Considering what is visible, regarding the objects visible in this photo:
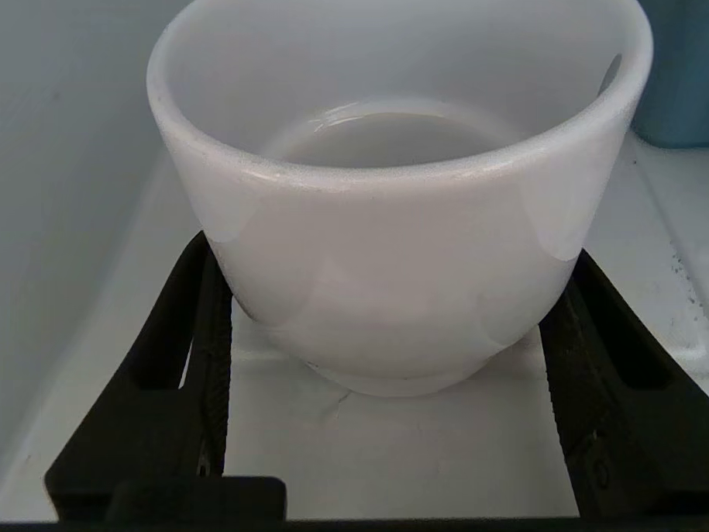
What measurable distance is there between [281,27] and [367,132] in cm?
3.1

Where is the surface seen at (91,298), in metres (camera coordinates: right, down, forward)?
(-0.081, 0.010, 0.150)

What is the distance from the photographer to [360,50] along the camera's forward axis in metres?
0.118

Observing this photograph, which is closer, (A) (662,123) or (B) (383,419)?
(B) (383,419)

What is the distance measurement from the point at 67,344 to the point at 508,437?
12.2cm

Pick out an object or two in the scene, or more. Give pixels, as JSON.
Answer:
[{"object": "small white ceramic cup", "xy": [396, 184]}]

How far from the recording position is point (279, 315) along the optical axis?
3.31 inches

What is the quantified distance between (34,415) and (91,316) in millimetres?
31

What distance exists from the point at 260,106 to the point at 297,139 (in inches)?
0.52

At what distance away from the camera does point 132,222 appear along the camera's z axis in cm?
16.9

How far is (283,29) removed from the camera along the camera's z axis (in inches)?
4.34

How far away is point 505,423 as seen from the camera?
0.362ft

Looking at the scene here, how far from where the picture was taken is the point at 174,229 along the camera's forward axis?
6.46 inches

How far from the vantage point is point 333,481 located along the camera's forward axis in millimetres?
109

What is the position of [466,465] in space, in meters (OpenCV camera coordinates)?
(0.024, 0.042, 0.107)

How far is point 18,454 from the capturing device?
123 mm

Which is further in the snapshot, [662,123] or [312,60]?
[662,123]
